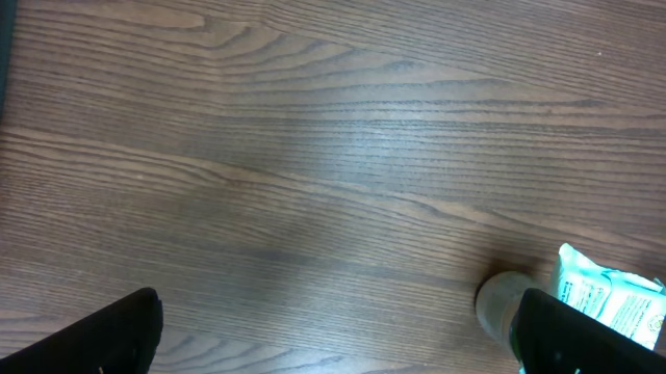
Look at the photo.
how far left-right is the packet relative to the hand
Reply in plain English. 182 millimeters right or so.
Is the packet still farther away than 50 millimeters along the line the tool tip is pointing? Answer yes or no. Yes
